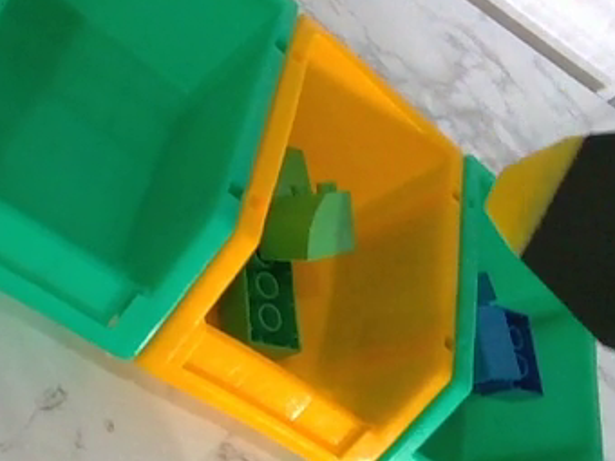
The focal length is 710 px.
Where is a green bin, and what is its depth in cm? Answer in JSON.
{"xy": [64, 132], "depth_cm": 32.3}
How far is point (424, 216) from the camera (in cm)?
36.5
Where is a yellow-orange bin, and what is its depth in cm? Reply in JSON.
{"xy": [301, 402], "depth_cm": 29.8}
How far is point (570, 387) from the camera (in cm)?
38.6
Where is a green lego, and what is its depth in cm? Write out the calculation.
Location: (255, 311)
Edge pixels: (218, 310), (294, 301)
Apparent size = sqrt((294 - 218)**2 + (310 - 301)**2) = 77 px
Actual size ~ 3.7 cm
Depth = focal length * actual size / apparent size = 710 * 3.7 / 77 = 34.1 cm
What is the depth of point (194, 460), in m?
0.310
